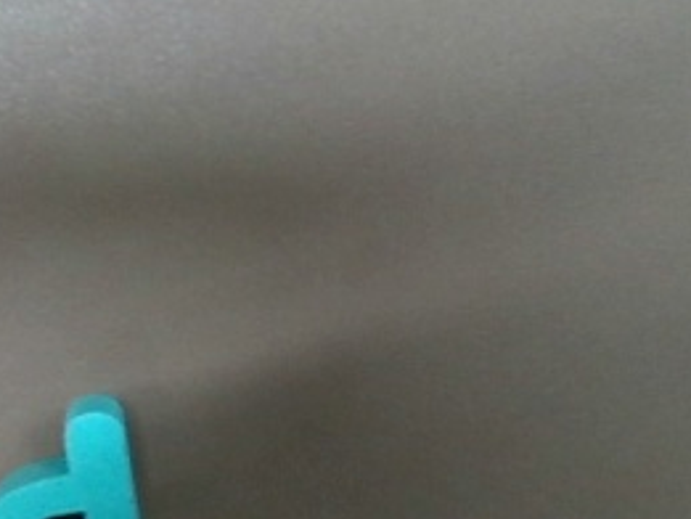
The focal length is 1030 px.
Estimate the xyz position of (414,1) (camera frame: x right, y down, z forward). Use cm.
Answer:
(1.0, -4.0, 16.2)

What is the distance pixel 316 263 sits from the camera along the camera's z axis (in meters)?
0.165

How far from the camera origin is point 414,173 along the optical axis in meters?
0.166

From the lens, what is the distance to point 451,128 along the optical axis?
0.167 meters

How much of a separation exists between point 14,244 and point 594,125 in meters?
0.094

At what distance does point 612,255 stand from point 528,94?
0.099ft

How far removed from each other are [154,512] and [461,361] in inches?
2.20

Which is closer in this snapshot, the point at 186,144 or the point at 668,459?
the point at 186,144

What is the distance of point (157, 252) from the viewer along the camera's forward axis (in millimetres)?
159

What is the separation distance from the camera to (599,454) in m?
0.182

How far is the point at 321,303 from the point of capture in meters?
0.166

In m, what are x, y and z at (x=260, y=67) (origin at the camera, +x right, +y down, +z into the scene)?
(-0.013, -0.030, 0.158)

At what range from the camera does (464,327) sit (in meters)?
0.173

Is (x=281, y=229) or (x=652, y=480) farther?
(x=652, y=480)

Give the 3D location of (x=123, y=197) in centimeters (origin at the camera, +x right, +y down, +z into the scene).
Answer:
(-3.4, -1.0, 15.6)

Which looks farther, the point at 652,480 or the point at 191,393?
the point at 652,480

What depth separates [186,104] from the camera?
0.511 feet

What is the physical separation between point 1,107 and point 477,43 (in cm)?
7.4

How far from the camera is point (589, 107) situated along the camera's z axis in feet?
0.562

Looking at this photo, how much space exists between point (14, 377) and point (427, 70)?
8.1cm

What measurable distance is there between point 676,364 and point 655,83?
47 mm
